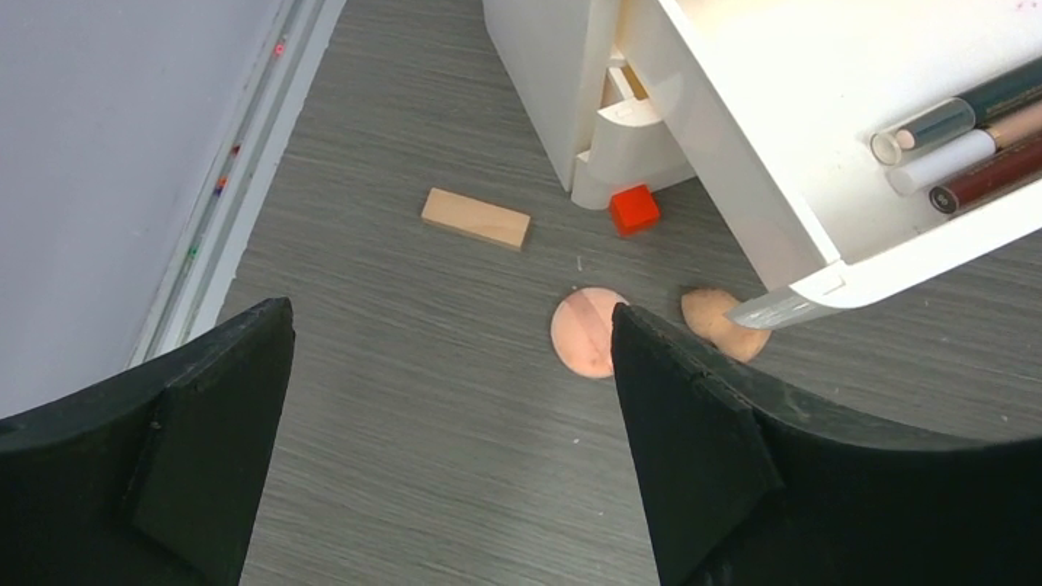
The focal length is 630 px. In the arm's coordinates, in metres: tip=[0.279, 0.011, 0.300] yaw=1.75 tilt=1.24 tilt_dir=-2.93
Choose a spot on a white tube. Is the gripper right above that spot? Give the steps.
White tube: at (911, 178)
Going straight down, the gripper lands at: (494, 420)
Gap right in the image ≈ 0.184 m
Gap up in the image ≈ 0.081 m
Image right, in the arm's axes = (cos(yaw), sin(yaw)) = (cos(1.75), sin(1.75)) = (-0.178, 0.984)
Image up, in the arm's axes = (-sin(yaw), cos(yaw)) = (-0.984, -0.178)
Move = gap right × image right + gap up × image up = 0.184 × (-0.178, 0.984) + 0.081 × (-0.984, -0.178) = (-0.112, 0.167) m
Goal = tip + move = (0.279, 0.011) + (-0.112, 0.167) = (0.167, 0.178) m
Length of the move = √((-0.112)² + 0.167²) = 0.201 m
Lined up (within 0.02 m)? 0.201 ≥ 0.02, so no
